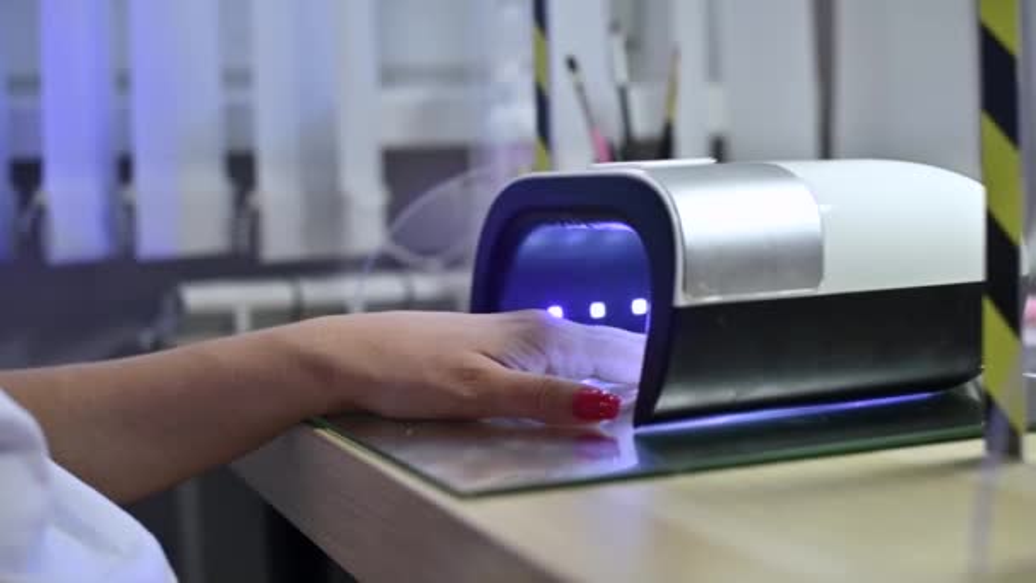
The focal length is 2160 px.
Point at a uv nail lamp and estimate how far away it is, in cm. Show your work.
Location: (753, 278)
Opposite edges: (477, 253), (978, 299)
Apparent span = √((978 - 477)² + (299 - 253)²) = 503 px
Actual span ≈ 21.0 cm
Distance from the camera = focal length × actual span / apparent span = 2160 × 21.0 / 503 = 90.2 cm
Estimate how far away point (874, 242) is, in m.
0.907
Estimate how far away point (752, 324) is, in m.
0.880
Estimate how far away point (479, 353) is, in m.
0.930
